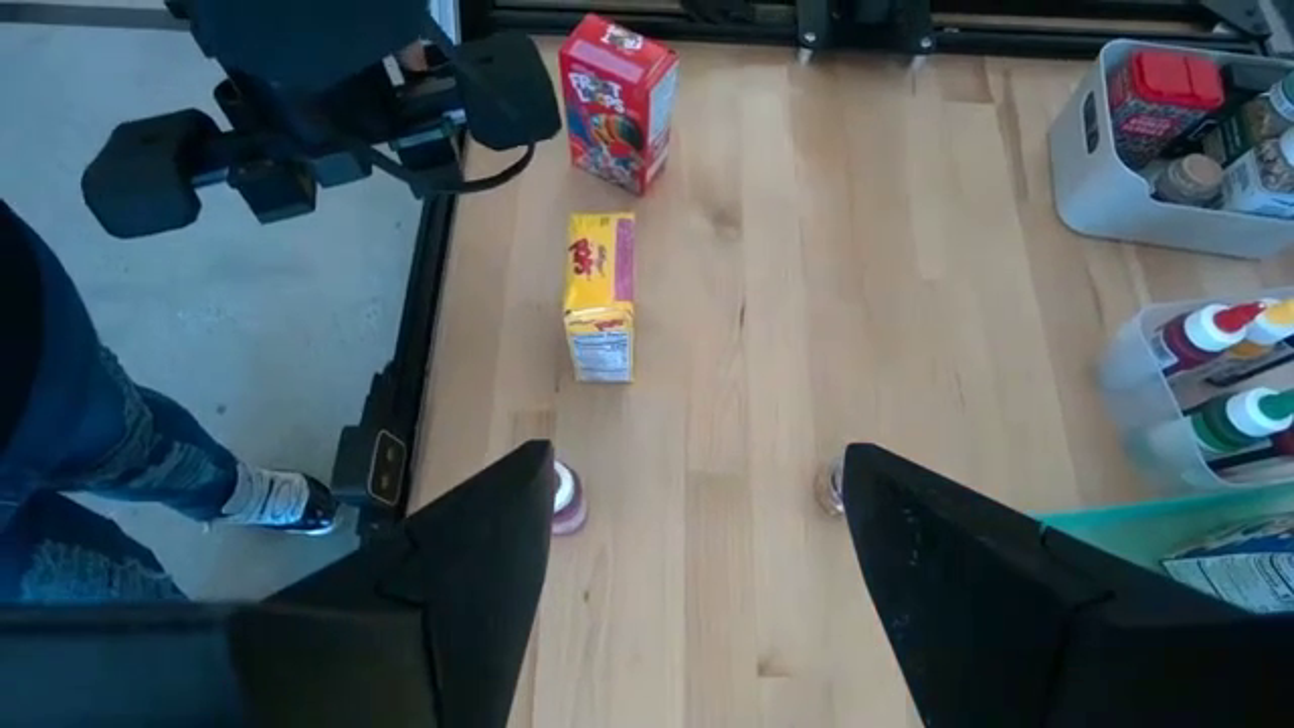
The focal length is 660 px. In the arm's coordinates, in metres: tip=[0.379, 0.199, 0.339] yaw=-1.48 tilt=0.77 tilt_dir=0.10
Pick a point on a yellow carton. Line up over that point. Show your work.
Yellow carton: pixel (599, 249)
Going straight down, the gripper lands at: (662, 599)
Offset right in the picture ≈ -0.038 m
Offset up in the picture ≈ 0.185 m
Picture right, in the arm's axes = (cos(yaw), sin(yaw)) = (cos(-1.48), sin(-1.48)) = (0.091, -0.996)
Picture up, in the arm's axes = (-sin(yaw), cos(yaw)) = (0.996, 0.091)
Move = offset right * picture right + offset up * picture up = -0.038 * (0.091, -0.996) + 0.185 * (0.996, 0.091) = (0.181, 0.055) m
Target = tip + move = (0.379, 0.199) + (0.181, 0.055) = (0.560, 0.254) m
Length of the move = sqrt(0.181^2 + 0.055^2) = 0.189 m
Lined up already (within 0.02 m)? 0.189 >= 0.02, so no
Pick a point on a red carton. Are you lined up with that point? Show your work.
Red carton: pixel (617, 67)
Going straight down, the gripper lands at: (662, 599)
Offset right in the picture ≈ -0.031 m
Offset up in the picture ≈ 0.331 m
Picture right, in the arm's axes = (cos(yaw), sin(yaw)) = (cos(-1.48), sin(-1.48)) = (0.091, -0.996)
Picture up, in the arm's axes = (-sin(yaw), cos(yaw)) = (0.996, 0.091)
Move = offset right * picture right + offset up * picture up = -0.031 * (0.091, -0.996) + 0.331 * (0.996, 0.091) = (0.327, 0.061) m
Target = tip + move = (0.379, 0.199) + (0.327, 0.061) = (0.706, 0.260) m
Length of the move = sqrt(0.327^2 + 0.061^2) = 0.333 m
Lined up (within 0.02 m)? 0.333 >= 0.02, so no
